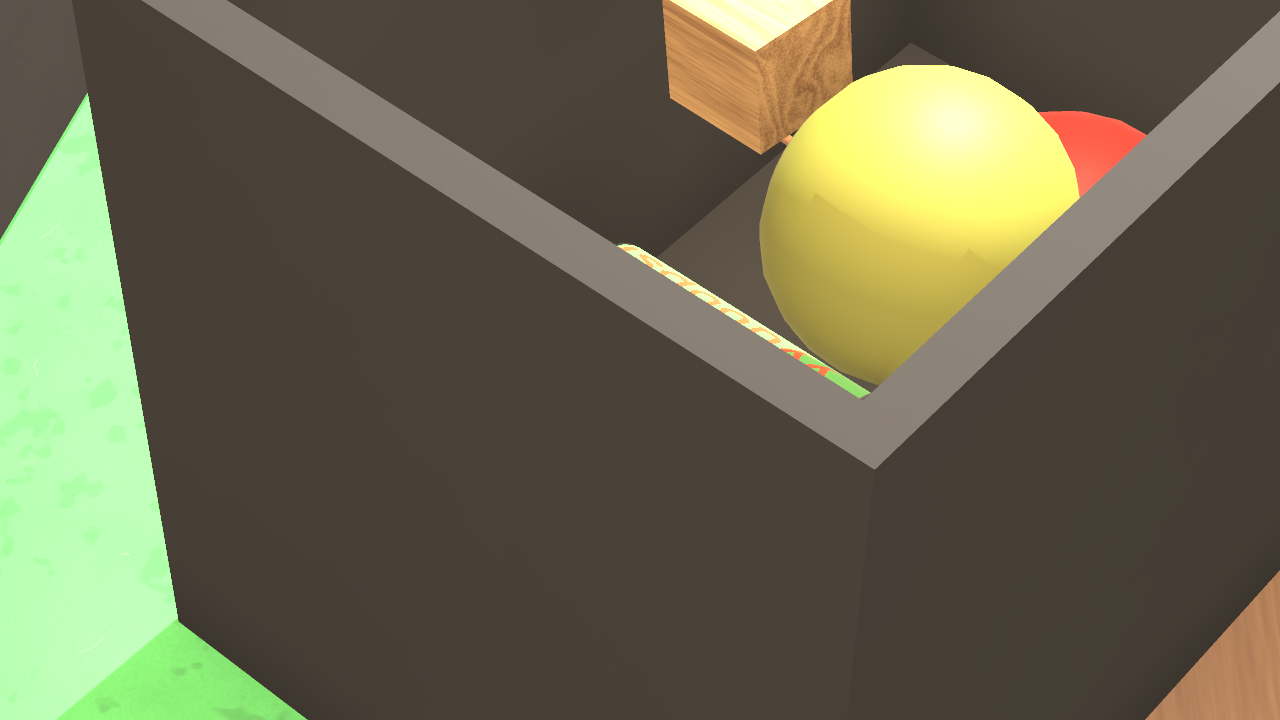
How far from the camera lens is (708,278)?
32.61 inches

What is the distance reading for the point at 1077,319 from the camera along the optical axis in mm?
545

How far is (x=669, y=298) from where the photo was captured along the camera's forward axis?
528 millimetres

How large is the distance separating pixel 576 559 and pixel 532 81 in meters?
0.177

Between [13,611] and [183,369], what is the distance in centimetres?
12.4

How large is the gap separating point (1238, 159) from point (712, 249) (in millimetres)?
281

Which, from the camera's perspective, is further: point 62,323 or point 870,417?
point 62,323

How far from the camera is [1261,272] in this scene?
62.1 centimetres

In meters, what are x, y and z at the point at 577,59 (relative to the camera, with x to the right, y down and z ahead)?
(-0.015, -0.074, 0.744)

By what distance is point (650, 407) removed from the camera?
54.0 centimetres

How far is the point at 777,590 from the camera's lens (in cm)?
54.7

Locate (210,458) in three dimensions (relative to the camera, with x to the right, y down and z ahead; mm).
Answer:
(-97, 22, 681)

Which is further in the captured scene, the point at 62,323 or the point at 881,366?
the point at 62,323

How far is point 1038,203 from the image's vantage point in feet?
2.208

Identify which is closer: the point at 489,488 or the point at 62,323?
the point at 489,488

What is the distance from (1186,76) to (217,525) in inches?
11.82

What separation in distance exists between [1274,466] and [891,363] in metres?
0.100

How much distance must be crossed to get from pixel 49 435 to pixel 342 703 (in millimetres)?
133

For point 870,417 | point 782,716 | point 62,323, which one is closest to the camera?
point 870,417

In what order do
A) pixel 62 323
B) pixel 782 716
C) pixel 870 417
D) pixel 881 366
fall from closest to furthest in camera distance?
pixel 870 417 < pixel 782 716 < pixel 881 366 < pixel 62 323

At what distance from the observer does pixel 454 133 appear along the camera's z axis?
2.349 ft

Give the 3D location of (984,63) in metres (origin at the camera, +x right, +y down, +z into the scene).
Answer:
(0.100, -0.086, 0.876)

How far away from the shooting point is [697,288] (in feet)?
2.499
